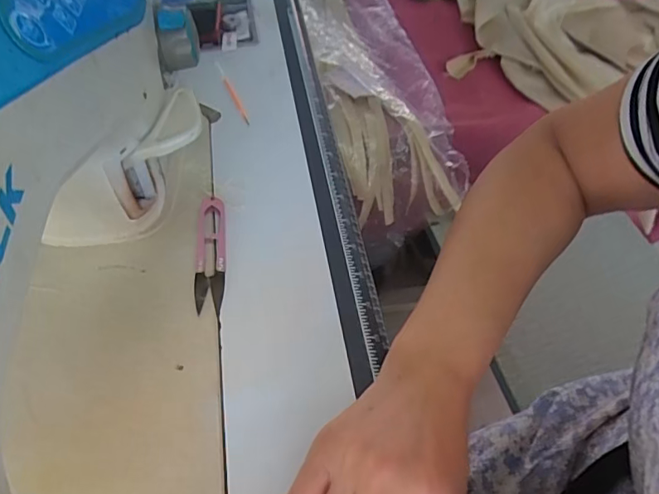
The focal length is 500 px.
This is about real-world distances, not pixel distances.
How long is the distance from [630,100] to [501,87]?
0.520 m

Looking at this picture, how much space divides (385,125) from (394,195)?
0.100 metres

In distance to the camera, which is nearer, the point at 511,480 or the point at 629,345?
the point at 511,480

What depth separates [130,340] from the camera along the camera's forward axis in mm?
337

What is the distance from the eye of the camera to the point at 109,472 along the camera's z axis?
0.935 feet

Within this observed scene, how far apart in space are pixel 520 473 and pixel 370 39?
641mm

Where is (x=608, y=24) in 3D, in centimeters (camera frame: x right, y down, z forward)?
(41.3, -33.2, 77.3)

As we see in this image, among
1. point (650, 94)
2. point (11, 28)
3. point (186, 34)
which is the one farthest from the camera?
point (186, 34)

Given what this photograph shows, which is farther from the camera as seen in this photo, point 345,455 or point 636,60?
point 636,60

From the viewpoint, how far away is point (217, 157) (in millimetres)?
438

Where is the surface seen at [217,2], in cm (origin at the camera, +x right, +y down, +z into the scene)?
(-12.6, -27.4, 55.6)

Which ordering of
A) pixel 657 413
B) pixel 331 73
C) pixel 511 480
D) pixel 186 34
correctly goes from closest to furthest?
1. pixel 657 413
2. pixel 186 34
3. pixel 511 480
4. pixel 331 73

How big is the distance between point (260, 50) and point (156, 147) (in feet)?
0.808

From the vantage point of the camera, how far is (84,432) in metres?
0.298

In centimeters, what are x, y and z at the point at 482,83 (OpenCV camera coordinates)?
(23.3, -25.2, 78.7)

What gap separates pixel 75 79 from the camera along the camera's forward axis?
22.1cm

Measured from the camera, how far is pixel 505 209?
1.130 ft

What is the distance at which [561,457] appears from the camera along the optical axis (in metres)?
0.402

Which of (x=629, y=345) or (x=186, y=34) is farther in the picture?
(x=629, y=345)

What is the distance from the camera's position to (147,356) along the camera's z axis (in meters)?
0.328

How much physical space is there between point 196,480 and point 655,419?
233 millimetres

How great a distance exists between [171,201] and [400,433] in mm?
249

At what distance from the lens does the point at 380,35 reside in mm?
800
